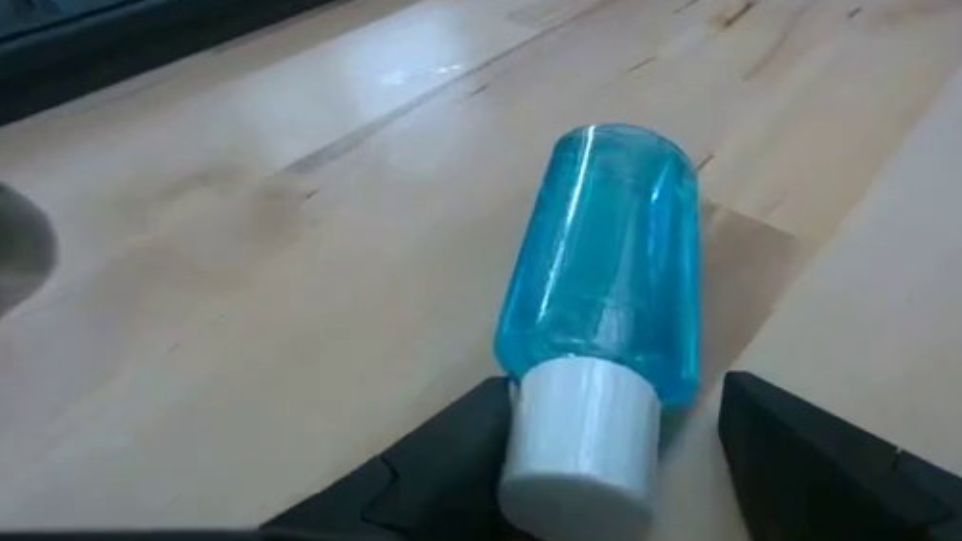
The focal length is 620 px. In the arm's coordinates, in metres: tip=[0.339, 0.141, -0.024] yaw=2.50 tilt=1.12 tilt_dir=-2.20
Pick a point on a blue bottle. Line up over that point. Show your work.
Blue bottle: at (602, 258)
Spot straight below the gripper: (626, 400)
Error right in the image ~ -0.003 m
Error up in the image ~ 0.011 m
Image right, in the arm's axes = (cos(yaw), sin(yaw)) = (cos(2.50), sin(2.50)) = (-0.801, 0.598)
Image up, in the arm's axes = (-sin(yaw), cos(yaw)) = (-0.598, -0.801)
Move = error right * image right + error up * image up = -0.003 * (-0.801, 0.598) + 0.011 * (-0.598, -0.801) = (-0.004, -0.011) m
Goal = tip + move = (0.339, 0.141) + (-0.004, -0.011) = (0.335, 0.130) m
Distance to move = sqrt((-0.004)**2 + (-0.011)**2) = 0.012 m
Lined up to begin with (within 0.02 m)? 0.012 < 0.02, so yes
